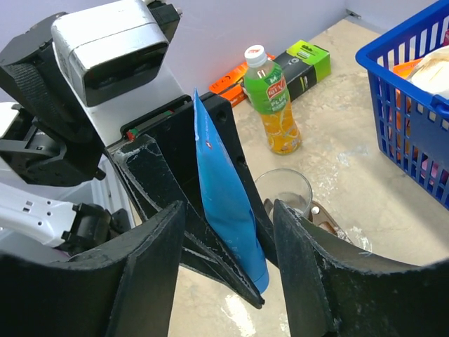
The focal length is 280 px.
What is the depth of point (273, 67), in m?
0.408
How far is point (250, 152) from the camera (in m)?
0.584
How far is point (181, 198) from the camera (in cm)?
16.0
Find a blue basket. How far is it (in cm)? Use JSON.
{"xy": [412, 124], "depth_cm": 33.7}
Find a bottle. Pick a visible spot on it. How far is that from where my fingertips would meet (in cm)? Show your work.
Where the fingertips would meet: at (227, 206), depth ~ 14.9 cm
Bottle: at (264, 80), depth ~ 40.8 cm
Forward = object depth - fingertip depth = 40.8 - 14.9 = 25.9 cm
Right of the fingertips ~ 5.2 cm
Down from the fingertips ~ -15.5 cm
Distance = sqrt(forward**2 + right**2 + down**2) = sqrt(25.9**2 + 5.2**2 + (-15.5)**2) = 30.6 cm
